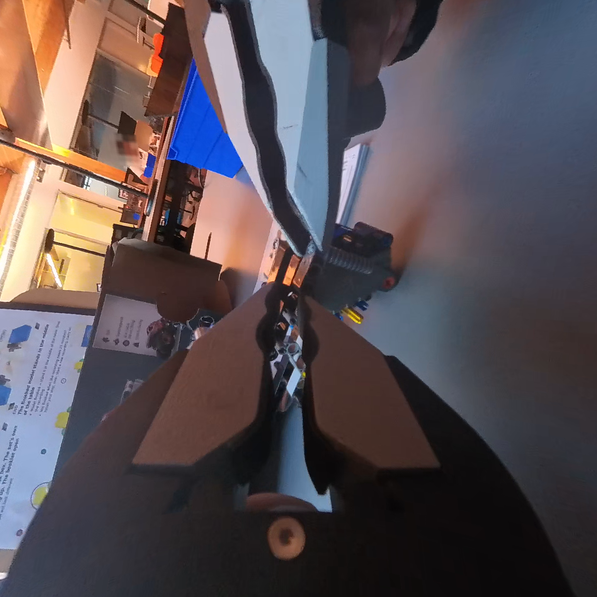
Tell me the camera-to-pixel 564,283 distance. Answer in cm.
approximately 10.8 centimeters
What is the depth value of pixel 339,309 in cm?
approximately 15.7 centimeters
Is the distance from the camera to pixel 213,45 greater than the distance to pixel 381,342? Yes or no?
no
